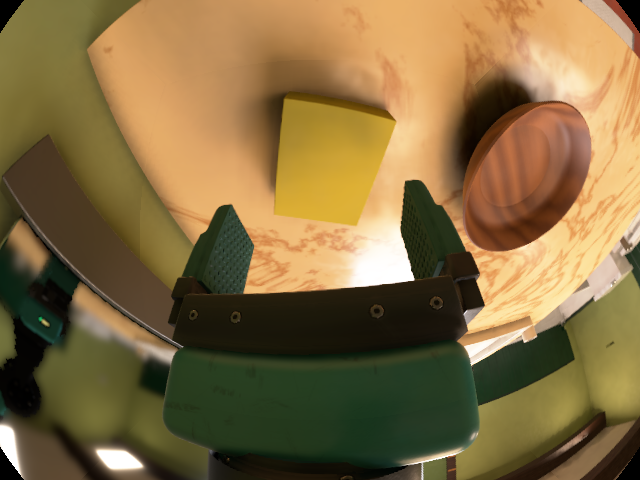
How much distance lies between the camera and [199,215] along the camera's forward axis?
0.811ft

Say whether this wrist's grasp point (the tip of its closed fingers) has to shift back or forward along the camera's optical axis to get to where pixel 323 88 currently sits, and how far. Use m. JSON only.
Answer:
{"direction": "forward", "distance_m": 0.019}

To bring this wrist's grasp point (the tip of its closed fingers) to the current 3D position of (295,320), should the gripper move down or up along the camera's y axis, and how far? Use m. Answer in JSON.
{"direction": "down", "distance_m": 0.037}

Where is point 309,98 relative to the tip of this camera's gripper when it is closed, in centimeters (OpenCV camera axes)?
(-0.7, -8.5, 0.9)

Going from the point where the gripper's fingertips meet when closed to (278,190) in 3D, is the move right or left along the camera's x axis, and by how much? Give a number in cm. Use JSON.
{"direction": "left", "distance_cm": 3.5}

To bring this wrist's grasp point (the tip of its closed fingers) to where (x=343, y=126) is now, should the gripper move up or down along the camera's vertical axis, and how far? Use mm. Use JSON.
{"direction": "up", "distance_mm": 66}

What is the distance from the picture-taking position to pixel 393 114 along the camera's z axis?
0.162m

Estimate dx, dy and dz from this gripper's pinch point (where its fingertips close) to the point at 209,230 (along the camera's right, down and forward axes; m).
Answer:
(-0.057, 0.009, -0.022)

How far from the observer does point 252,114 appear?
0.538 feet

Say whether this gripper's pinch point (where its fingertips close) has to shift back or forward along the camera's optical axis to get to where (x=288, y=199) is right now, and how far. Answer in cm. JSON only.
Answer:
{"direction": "forward", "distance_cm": 6.6}

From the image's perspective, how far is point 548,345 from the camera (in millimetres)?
2161

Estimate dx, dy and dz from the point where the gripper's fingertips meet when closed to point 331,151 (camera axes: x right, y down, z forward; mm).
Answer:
(9, -52, 32)

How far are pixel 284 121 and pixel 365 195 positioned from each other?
91mm

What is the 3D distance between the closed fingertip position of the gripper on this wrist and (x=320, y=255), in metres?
0.172

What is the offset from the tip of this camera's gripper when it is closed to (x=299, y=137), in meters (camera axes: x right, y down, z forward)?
(-0.015, -0.060, 0.023)

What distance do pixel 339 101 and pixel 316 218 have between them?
0.349 feet

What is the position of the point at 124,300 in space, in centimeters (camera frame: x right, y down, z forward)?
(-16.5, 5.1, 13.9)

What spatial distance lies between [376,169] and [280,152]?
76mm

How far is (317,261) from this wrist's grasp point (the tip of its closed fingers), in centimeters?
18.3

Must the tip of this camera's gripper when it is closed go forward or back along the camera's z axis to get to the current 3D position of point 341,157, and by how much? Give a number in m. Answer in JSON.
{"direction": "forward", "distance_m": 0.035}
